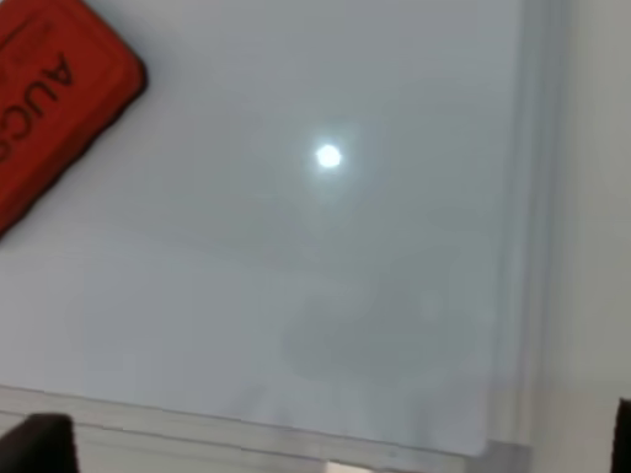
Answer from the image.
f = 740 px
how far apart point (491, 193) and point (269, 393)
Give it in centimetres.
roughly 12.3 centimetres
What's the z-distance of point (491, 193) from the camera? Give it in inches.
roughly 12.0 inches
